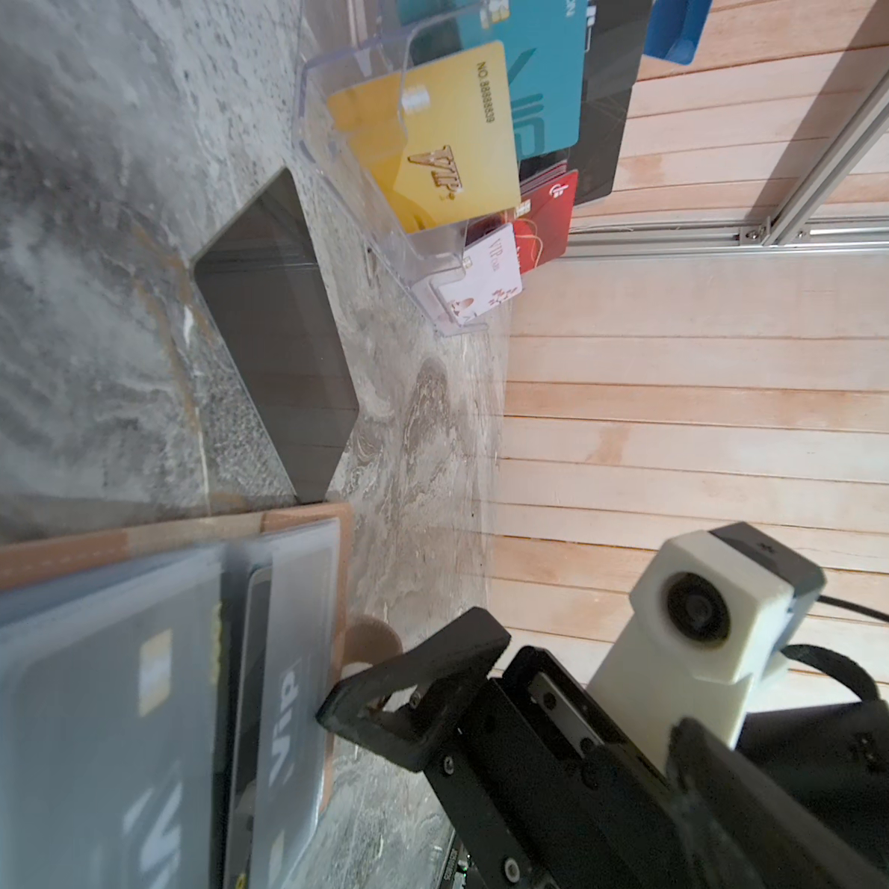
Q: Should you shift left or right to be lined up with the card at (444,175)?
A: right
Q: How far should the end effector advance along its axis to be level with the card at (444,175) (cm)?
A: 15.8
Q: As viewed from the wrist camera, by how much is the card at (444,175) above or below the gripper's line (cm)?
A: up by 9.3
